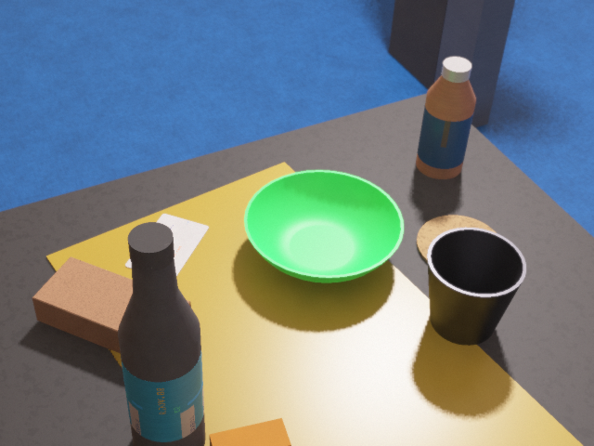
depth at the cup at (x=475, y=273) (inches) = 34.3
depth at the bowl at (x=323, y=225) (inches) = 37.6
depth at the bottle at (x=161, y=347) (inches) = 25.2
